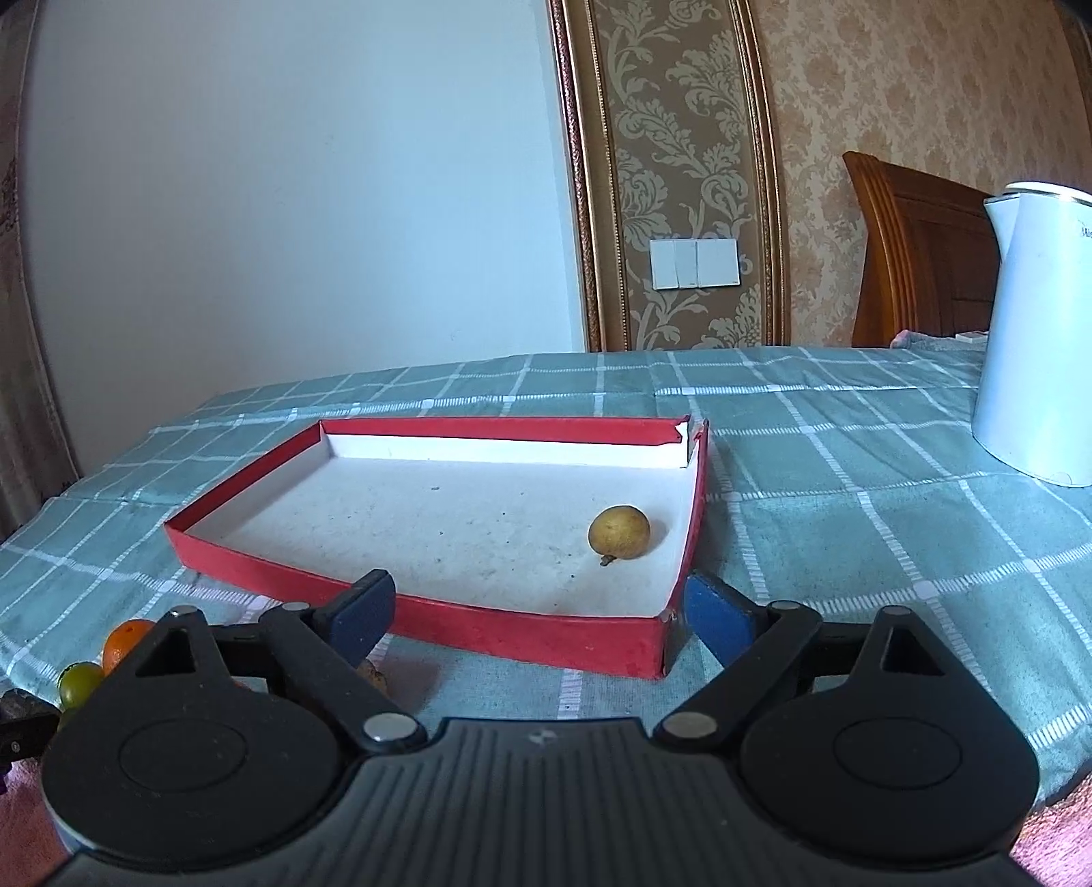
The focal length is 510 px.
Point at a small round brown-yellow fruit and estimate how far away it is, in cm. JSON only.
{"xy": [620, 531], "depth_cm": 24.2}
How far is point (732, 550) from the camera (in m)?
0.25
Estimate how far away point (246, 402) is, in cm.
64.8
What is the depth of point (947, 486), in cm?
26.9
